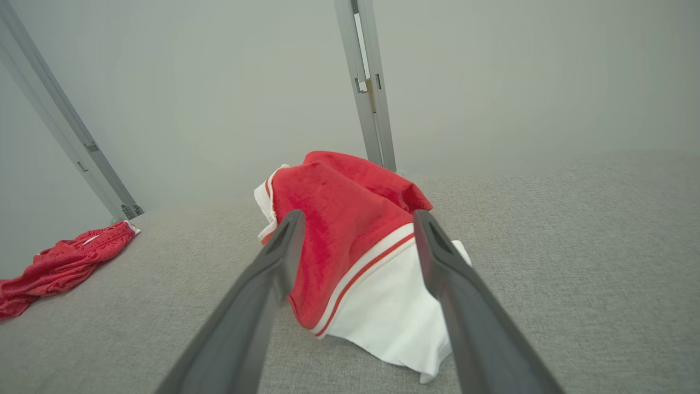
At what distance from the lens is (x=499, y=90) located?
0.604 m

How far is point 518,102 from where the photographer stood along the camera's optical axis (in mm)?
609

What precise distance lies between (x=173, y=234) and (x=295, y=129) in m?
0.424

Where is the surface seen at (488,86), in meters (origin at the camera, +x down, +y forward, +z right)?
(-0.248, 0.606, 0.314)

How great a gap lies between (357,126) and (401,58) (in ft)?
0.628

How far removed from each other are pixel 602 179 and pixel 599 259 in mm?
162

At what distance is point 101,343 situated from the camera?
0.268 m

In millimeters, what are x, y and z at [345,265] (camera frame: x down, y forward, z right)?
(51, 199, -3)

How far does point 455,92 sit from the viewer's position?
0.627 meters

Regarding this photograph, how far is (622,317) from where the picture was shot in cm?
18.0

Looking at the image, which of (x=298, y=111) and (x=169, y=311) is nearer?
(x=169, y=311)

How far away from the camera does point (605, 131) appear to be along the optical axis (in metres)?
0.598

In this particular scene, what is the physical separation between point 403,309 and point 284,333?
0.339 feet

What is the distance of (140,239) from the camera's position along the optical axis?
1.504 feet

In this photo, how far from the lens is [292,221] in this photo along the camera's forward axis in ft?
0.324

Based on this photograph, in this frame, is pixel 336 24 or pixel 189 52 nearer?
pixel 336 24

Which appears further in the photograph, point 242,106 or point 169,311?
point 242,106
